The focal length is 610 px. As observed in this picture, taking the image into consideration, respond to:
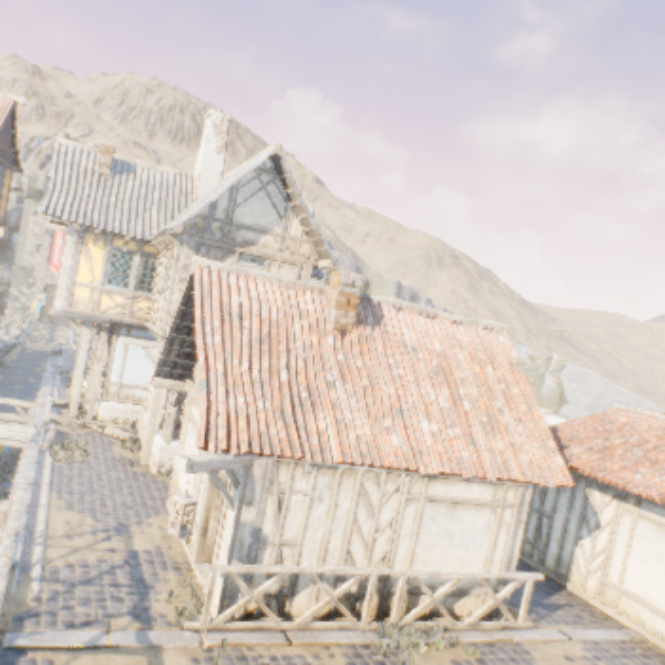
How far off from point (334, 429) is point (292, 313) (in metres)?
2.76

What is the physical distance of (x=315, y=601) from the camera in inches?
412

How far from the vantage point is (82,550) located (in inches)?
451

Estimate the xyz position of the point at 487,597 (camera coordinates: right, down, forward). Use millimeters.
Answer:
(3029, 5247, 12043)

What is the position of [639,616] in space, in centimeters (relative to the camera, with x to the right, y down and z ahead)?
(655, 613, 1333)

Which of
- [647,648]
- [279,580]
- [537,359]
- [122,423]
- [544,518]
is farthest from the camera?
[537,359]

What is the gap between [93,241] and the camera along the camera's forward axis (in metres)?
20.4

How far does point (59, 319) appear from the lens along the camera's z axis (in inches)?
2356

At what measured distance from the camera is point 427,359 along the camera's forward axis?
1317 centimetres

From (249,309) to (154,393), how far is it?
7.69 meters

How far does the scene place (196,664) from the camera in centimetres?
863

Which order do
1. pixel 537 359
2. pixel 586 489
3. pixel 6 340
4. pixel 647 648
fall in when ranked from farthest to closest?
pixel 537 359 → pixel 6 340 → pixel 586 489 → pixel 647 648

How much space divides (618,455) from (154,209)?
659 inches

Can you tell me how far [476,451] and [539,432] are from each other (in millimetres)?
2065

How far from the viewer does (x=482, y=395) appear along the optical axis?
518 inches

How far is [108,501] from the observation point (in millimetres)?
14410

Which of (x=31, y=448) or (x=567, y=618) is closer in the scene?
(x=567, y=618)

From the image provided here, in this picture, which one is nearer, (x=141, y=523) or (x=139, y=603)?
(x=139, y=603)

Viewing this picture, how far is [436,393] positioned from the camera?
1260 cm

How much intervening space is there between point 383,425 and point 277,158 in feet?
31.9

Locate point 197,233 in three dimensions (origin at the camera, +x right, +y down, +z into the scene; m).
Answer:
(-3.95, -2.84, 17.47)

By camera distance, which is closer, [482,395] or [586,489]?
[482,395]

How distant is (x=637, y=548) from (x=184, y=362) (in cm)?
1101
